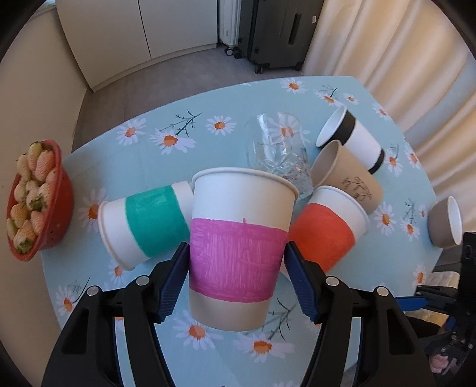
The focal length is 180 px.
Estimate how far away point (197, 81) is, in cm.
90.2
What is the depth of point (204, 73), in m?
0.932
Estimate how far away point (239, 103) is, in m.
0.271
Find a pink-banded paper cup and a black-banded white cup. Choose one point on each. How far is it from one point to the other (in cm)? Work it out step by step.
Pink-banded paper cup: at (242, 212), depth ≈ 9.2 cm
Black-banded white cup: at (342, 126), depth ≈ 18.9 cm
Gap in the image plane ≈ 16.0 cm
Depth gap = 18.9 - 9.2 = 9.7 cm
Total distance = sqrt(gap in the image plane^2 + depth gap^2) = sqrt(16.0^2 + 9.7^2) = 18.7 cm
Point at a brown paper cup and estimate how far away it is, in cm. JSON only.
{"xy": [336, 167], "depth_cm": 16.8}
